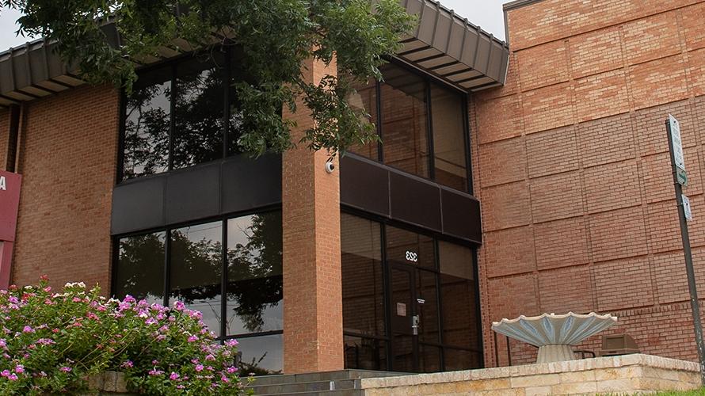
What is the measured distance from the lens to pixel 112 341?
8695mm

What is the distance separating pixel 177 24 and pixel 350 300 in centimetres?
548

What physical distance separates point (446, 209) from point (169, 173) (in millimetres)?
5566

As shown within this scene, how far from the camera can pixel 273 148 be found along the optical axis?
12570 millimetres

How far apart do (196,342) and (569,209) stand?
35.0 ft

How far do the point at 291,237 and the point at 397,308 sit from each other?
2840 mm

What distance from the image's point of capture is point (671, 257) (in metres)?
16.8

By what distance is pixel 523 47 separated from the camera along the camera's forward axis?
19.5 m

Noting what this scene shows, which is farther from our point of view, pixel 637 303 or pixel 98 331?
pixel 637 303

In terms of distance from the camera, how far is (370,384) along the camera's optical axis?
12.4m

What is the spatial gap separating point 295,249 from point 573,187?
6.61m

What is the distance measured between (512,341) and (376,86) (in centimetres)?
585

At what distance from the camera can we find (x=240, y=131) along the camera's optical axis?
16.4m

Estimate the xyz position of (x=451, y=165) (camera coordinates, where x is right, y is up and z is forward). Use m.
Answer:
(2.10, 0.70, 19.20)

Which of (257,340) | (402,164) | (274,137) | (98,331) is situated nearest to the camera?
(98,331)

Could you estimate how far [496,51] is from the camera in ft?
63.1

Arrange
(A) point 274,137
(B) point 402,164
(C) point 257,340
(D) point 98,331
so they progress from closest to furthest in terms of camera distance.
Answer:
(D) point 98,331
(A) point 274,137
(C) point 257,340
(B) point 402,164

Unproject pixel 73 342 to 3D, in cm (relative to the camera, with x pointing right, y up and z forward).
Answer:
(-260, -135, 840)

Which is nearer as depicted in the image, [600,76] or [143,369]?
[143,369]

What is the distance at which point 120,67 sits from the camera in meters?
12.1

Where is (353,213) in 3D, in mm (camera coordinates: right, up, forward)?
(21, -273, 15914)

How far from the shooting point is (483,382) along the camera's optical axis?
1120 cm
